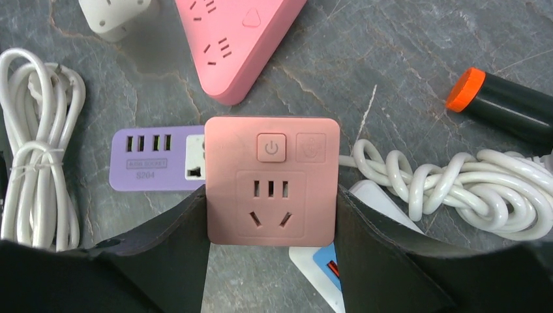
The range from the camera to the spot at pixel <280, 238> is 12.8 cm.
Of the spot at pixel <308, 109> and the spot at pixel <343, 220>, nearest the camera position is the spot at pixel <343, 220>.
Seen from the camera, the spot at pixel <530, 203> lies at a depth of 17.0 cm.
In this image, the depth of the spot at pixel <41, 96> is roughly 23.2 cm.
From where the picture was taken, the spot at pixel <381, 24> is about 24.1 cm away.
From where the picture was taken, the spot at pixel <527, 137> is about 19.3 cm away.
